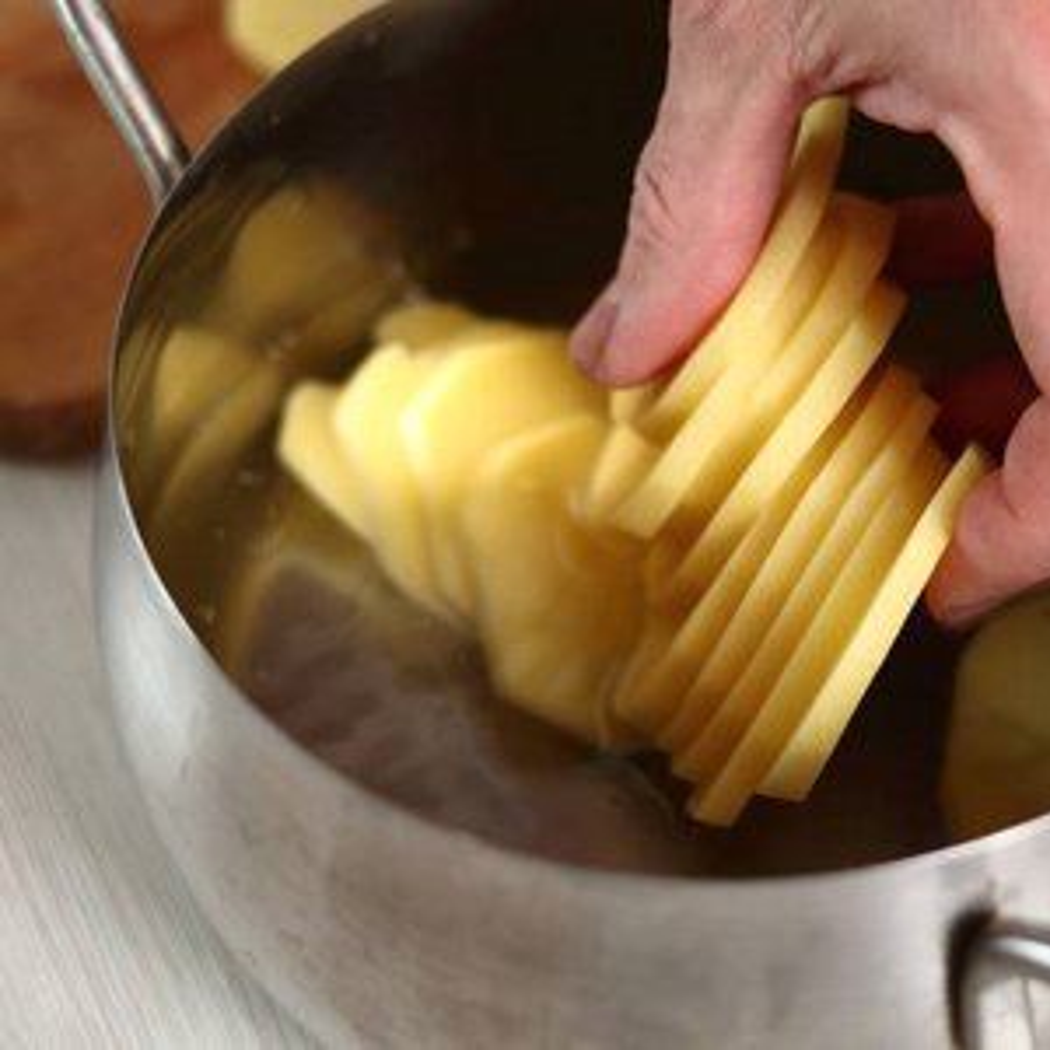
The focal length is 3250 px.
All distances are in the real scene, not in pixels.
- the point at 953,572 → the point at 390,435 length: 9.9 centimetres
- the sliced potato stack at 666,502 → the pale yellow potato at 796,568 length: 2.4 centimetres
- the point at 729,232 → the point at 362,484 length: 8.0 centimetres
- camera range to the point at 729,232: 46.1 centimetres
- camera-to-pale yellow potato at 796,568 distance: 45.7 centimetres
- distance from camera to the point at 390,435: 50.5 centimetres
